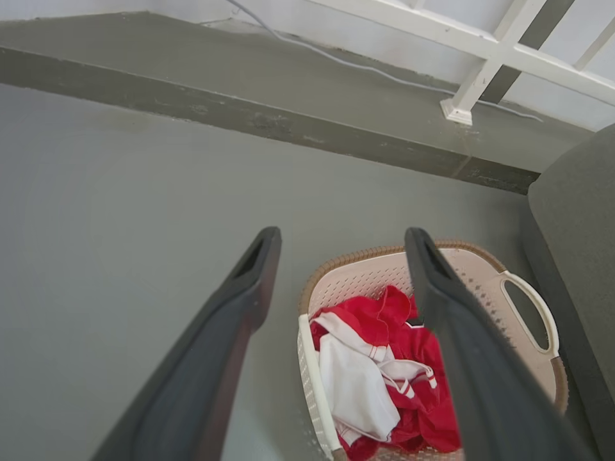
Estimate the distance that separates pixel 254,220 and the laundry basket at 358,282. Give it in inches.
The distance separating pixel 254,220 and the laundry basket at 358,282 is roughly 8.3 inches.
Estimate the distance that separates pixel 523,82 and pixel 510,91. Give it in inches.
The distance separating pixel 523,82 and pixel 510,91 is roughly 1.5 inches.
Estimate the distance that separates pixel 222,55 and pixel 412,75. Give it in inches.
The distance separating pixel 222,55 and pixel 412,75 is roughly 18.9 inches.
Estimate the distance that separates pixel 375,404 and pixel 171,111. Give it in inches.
The distance separating pixel 375,404 and pixel 171,111 is roughly 23.4 inches.
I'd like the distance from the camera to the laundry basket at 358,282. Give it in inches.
The laundry basket at 358,282 sits 16.0 inches from the camera.
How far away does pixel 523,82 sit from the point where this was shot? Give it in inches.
Pixel 523,82 has a depth from the camera of 32.5 inches.
